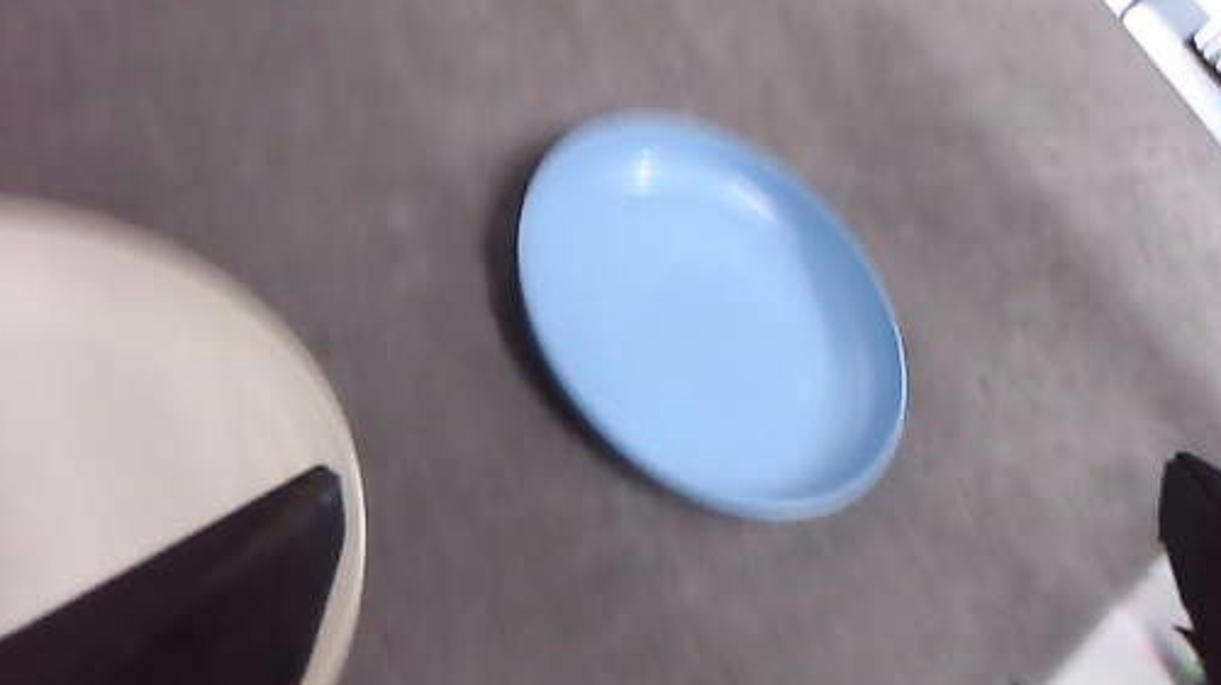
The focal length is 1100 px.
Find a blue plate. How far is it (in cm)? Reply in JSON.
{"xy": [707, 310], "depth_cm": 50.9}
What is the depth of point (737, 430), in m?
0.478
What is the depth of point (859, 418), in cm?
51.4
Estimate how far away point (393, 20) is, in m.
0.506
